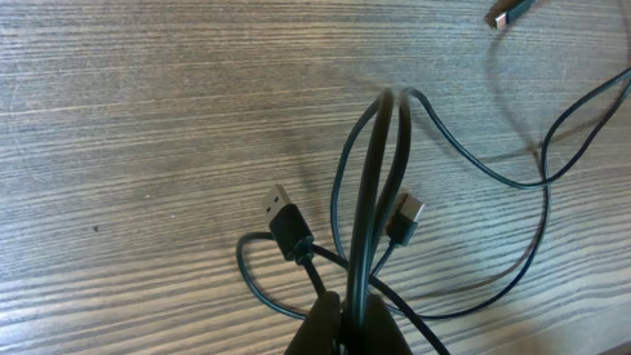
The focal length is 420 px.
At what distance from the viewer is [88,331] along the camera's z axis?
8.57 inches

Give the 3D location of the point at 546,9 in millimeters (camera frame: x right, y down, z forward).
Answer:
(136, -99, 231)

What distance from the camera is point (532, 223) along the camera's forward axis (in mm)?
291

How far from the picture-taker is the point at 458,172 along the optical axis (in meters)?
0.253

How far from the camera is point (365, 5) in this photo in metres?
0.200

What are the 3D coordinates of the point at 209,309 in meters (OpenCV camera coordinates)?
(-0.056, 0.071, 0.234)

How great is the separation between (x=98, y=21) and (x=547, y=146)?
26.3 centimetres

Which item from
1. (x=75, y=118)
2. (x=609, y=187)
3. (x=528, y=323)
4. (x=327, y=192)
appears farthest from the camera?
(x=528, y=323)

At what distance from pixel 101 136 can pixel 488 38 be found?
0.202 m

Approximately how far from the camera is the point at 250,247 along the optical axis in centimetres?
22.8

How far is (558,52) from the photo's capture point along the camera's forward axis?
0.244m

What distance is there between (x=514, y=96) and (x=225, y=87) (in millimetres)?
171

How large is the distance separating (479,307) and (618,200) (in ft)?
0.474

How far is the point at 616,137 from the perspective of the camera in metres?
0.287

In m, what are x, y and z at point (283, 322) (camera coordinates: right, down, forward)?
(-0.018, 0.085, 0.253)

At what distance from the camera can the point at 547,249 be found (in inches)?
12.10

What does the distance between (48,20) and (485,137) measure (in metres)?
0.226

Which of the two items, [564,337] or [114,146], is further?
[564,337]

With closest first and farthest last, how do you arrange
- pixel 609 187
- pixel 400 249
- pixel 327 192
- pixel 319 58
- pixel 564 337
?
1. pixel 319 58
2. pixel 327 192
3. pixel 400 249
4. pixel 609 187
5. pixel 564 337

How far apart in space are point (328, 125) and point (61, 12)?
12.1cm

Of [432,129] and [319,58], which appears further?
[432,129]

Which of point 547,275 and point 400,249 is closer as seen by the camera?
point 400,249

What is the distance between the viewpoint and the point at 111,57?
177 mm
